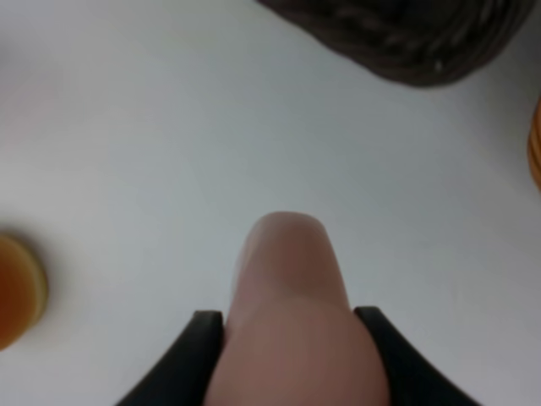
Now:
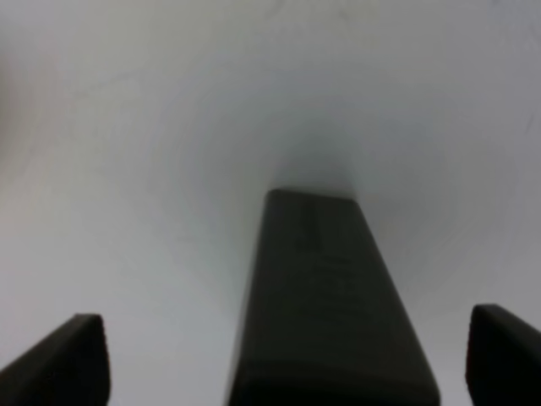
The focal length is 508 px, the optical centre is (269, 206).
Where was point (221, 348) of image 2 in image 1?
out of view
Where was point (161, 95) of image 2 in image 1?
[145, 317]
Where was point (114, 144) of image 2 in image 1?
[108, 333]
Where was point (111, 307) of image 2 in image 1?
out of view
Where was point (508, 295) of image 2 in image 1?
out of view
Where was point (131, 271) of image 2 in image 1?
out of view
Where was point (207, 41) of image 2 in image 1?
[179, 299]
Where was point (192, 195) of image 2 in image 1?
[141, 376]
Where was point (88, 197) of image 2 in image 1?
[82, 356]
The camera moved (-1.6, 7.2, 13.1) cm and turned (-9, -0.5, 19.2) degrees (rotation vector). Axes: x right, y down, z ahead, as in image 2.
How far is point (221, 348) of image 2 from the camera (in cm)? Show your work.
Match in image 1: out of view, so can't triangulate
Estimated depth ≈ 19.2 cm
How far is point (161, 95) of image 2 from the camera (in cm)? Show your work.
Match in image 1: (145, 317)
Lens distortion: small
Corrected for the turn = (145, 317) rotated by (9, 0.5, -19.2) degrees = (182, 269)
Disparity in y = 269 - 95 = 174 px
Pixels from centre = 269 - 206 = 63 px
Depth = (focal length * move down - pixels from centre * move ahead) / disparity = (508 * 7.2 - 63 * 13.1) / 174 = (3657.6 - 825.3) / 174 = 2832.3 / 174 = 16.3 cm
